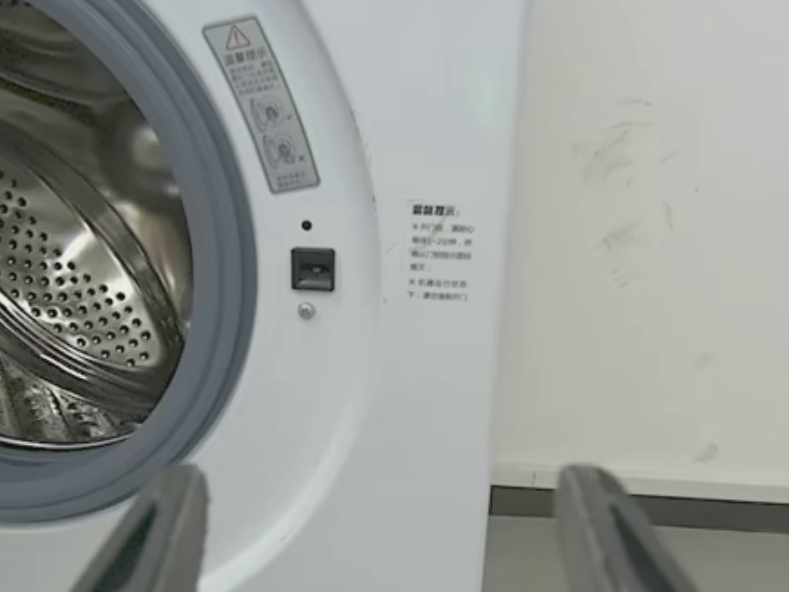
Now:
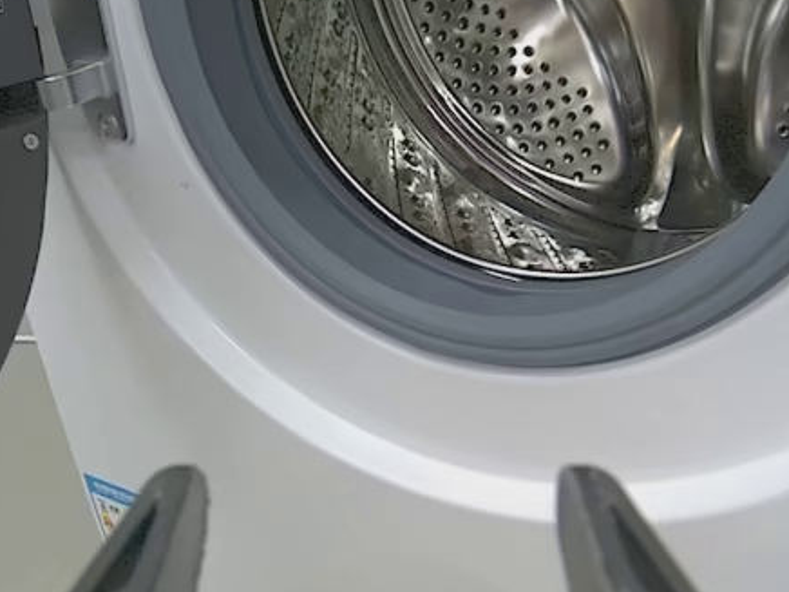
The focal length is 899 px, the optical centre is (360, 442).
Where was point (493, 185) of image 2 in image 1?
[56, 375]
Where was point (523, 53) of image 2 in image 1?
[67, 267]
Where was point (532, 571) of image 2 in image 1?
out of view
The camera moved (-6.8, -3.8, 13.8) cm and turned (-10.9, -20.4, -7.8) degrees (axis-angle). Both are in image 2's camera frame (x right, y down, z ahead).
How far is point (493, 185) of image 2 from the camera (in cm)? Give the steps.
Match in image 1: (56, 375)
Lens distortion: small
With the camera's turn undone = (56, 375) rotated by (10.9, 20.4, 7.8) degrees = (406, 186)
Shift in x = 406 - 493 = -87 px
Pixels from centre = 406 - 360 = 46 px
Depth = (focal length · move right - pixels from centre · move ahead) / shift = (899 · (-6.8) - 46 · 13.8) / (-87) = (-6113.2 - 634.8) / (-87) = -6748 / (-87) = 77.6 cm
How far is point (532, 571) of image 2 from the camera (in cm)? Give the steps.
Match in image 1: out of view, so can't triangulate
Depth by eye ≈ 49.1 cm
